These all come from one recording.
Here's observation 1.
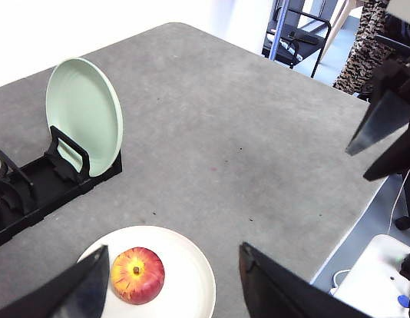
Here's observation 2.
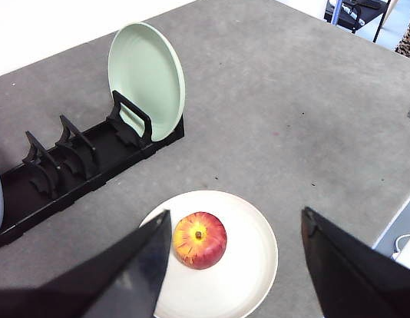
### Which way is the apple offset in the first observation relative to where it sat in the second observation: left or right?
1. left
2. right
1. left

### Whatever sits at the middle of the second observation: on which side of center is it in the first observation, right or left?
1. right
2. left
2. left

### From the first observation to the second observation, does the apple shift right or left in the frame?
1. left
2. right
2. right

